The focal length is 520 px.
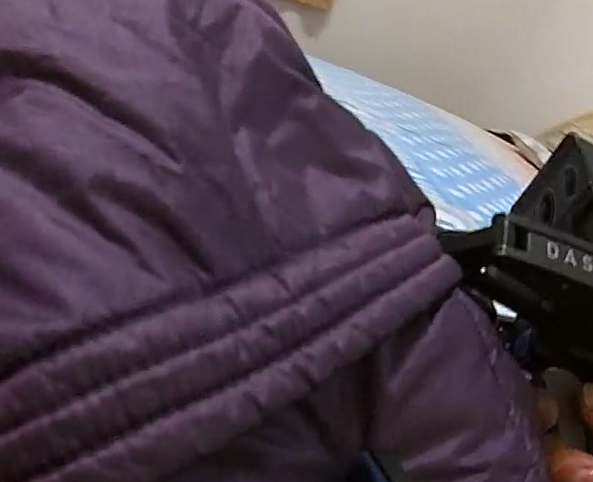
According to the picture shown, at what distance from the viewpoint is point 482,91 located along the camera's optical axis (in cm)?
230.2

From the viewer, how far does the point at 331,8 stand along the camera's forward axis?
1.99 m

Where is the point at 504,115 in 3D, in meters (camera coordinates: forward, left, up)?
(2.306, -1.020, 0.620)

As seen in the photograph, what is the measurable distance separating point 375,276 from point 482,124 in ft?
8.29

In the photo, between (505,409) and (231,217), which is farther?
(505,409)

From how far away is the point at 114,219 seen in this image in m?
0.08

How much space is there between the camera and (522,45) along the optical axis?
7.273 ft

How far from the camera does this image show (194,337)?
0.265 ft

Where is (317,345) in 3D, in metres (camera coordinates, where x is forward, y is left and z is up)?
(0.097, -0.004, -0.020)

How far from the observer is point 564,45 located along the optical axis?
1967 mm

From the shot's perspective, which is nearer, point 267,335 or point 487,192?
point 267,335

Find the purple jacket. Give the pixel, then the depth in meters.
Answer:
(149, 270), 0.082 meters

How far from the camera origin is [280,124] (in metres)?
0.12

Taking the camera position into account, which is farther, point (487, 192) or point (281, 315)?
point (487, 192)

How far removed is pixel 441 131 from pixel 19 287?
3.751ft

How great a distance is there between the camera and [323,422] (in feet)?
0.33

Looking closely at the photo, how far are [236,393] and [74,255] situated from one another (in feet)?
0.11

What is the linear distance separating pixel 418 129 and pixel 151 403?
3.346ft
